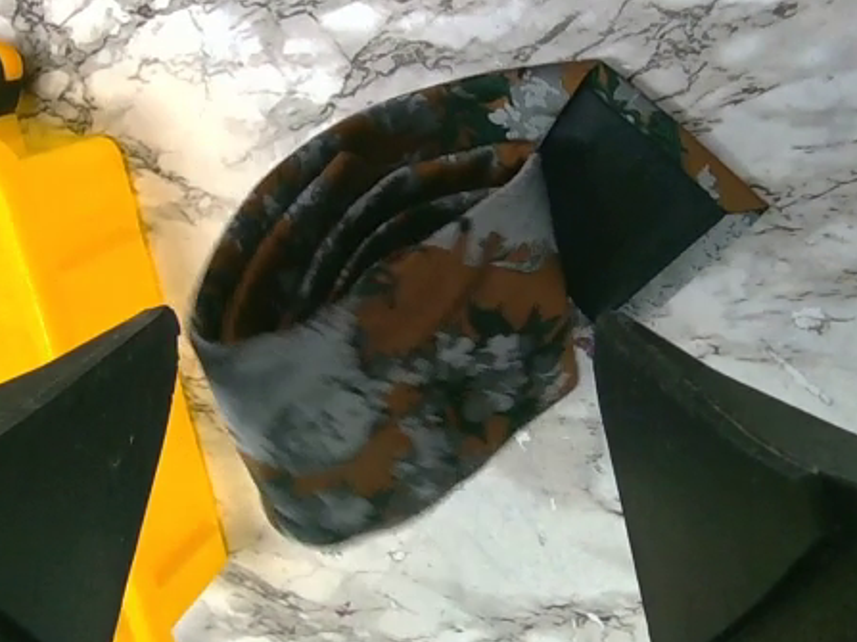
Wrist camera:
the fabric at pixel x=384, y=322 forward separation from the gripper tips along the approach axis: 1.0 cm
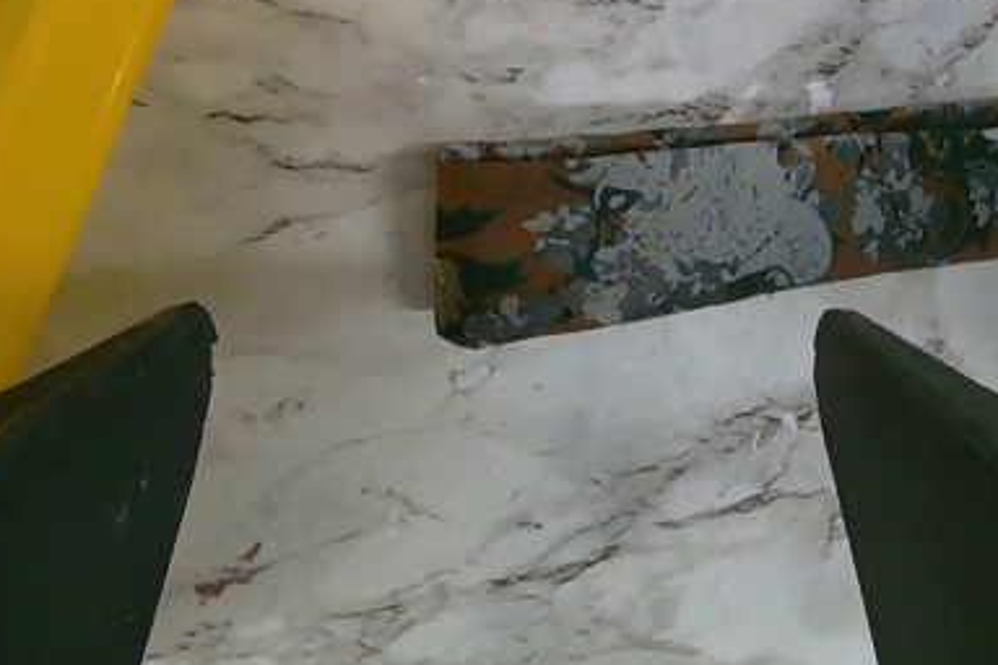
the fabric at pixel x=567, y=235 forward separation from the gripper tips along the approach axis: 3.1 cm
